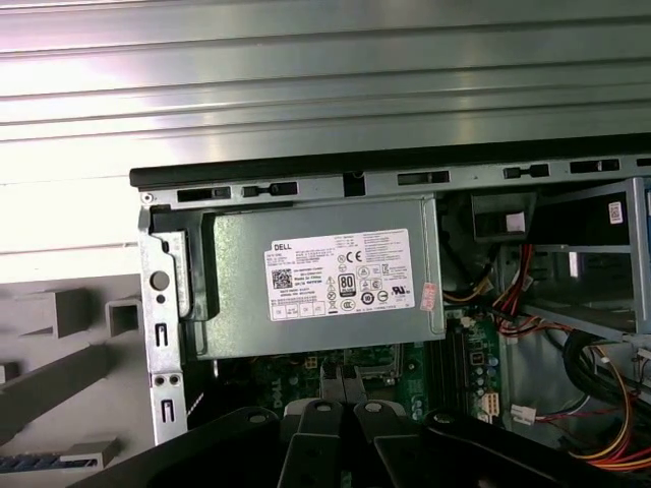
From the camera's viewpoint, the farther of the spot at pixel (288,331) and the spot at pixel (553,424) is the spot at pixel (553,424).
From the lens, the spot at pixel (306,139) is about 369 millimeters away.
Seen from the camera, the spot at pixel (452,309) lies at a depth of 359 millimeters.
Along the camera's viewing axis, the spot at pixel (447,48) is 369 millimeters out.
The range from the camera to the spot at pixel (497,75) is 370 millimeters.
